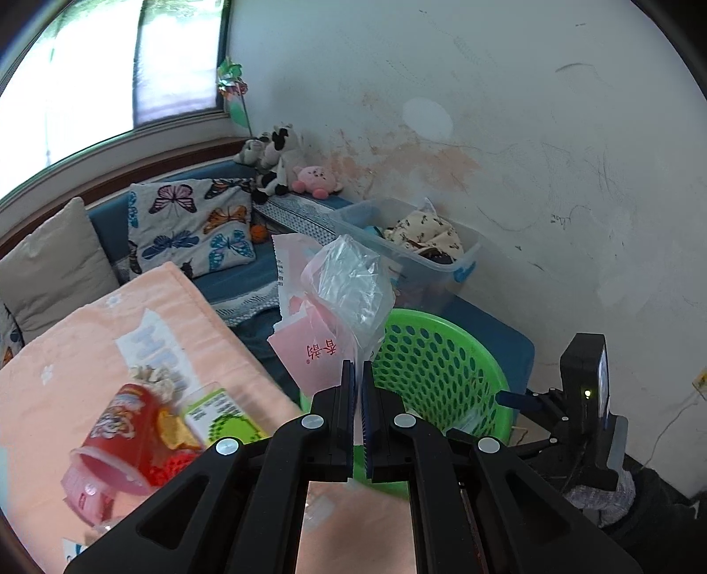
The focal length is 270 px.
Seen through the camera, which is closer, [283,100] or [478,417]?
[478,417]

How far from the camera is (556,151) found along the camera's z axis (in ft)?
1.672

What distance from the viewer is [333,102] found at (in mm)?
935

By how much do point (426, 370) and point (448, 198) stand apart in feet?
2.088

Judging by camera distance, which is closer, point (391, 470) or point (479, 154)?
point (391, 470)

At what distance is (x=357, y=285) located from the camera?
5.26 inches

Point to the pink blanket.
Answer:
(89,336)

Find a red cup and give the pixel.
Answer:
(115, 437)

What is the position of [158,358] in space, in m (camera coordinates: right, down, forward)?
(-0.271, 0.081, 0.304)

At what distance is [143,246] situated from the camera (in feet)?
2.808

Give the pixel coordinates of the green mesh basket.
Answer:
(442, 367)

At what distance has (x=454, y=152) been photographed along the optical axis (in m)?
0.737

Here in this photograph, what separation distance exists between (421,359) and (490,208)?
1.935ft

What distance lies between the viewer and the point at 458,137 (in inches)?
27.63

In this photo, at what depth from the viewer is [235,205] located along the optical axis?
3.570 ft

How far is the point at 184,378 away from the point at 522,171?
91.3 centimetres

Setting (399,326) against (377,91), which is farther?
(377,91)

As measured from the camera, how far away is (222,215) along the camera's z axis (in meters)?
1.045

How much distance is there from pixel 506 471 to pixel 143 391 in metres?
0.307

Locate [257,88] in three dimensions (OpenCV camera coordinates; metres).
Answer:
(-0.558, -1.243, 1.163)
